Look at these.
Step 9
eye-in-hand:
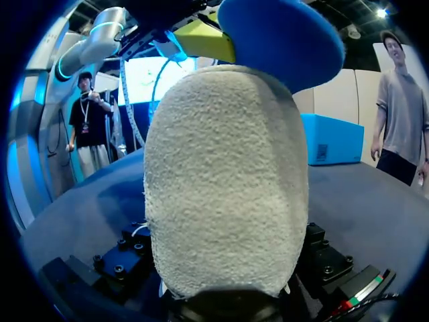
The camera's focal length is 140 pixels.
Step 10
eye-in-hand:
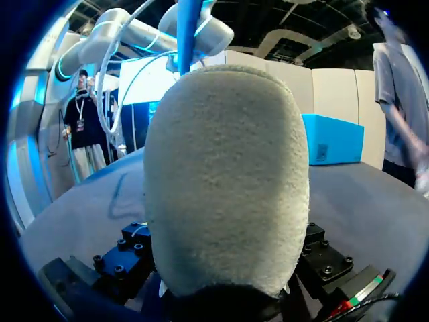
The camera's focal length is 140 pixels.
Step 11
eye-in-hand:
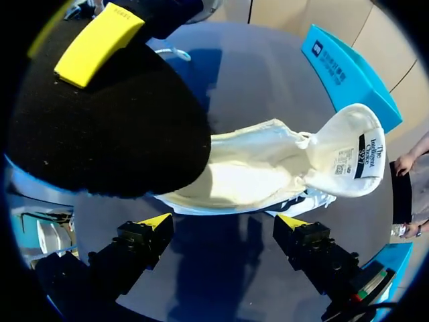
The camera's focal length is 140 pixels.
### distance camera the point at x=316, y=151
about 12.1cm

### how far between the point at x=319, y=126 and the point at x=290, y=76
about 15.8cm

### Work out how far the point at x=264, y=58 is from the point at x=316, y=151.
about 34.6cm

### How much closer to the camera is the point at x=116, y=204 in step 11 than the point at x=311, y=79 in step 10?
152.8cm

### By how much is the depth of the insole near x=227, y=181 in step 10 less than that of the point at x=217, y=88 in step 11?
21.2cm

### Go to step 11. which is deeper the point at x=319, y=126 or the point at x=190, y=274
the point at x=319, y=126

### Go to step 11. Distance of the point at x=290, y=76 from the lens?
about 29.0cm

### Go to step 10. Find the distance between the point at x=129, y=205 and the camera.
about 17.5cm

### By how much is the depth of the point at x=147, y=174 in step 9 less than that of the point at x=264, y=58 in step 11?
24.6cm

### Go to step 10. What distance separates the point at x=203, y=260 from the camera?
about 4.3cm

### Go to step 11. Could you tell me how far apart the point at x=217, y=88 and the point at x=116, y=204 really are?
about 29.4cm

